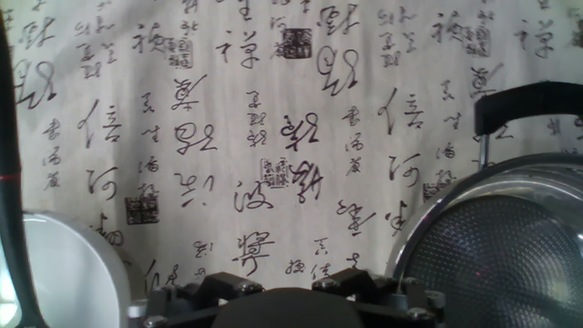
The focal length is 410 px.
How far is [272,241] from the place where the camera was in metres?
0.42

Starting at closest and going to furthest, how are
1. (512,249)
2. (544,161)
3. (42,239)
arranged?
(544,161) < (42,239) < (512,249)

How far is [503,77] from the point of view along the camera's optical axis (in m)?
0.43

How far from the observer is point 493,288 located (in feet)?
1.40

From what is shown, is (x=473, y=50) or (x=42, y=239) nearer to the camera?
(x=42, y=239)

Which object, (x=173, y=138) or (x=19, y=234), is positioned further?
(x=173, y=138)

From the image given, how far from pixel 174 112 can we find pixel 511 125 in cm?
34.7

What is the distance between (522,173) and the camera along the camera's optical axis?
36.9 cm

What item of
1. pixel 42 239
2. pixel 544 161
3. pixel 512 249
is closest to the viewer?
pixel 544 161

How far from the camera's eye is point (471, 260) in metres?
0.42

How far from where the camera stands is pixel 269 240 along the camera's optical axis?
424 millimetres

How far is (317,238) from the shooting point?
1.393 feet

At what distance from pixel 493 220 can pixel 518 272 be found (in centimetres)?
6.1

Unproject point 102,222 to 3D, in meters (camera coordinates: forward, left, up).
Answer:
(0.421, 0.195, -0.064)

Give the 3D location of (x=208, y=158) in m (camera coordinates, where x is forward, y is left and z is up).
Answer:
(0.422, 0.089, 0.001)

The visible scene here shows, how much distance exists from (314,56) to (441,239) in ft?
0.75

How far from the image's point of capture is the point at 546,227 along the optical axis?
1.391 feet

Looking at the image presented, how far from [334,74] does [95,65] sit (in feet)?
0.80

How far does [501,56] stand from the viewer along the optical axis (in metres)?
0.43

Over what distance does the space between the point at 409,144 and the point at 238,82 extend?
0.19 m

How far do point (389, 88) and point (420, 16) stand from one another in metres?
0.08

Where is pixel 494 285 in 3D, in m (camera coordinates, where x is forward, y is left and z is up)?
(0.425, -0.205, -0.129)
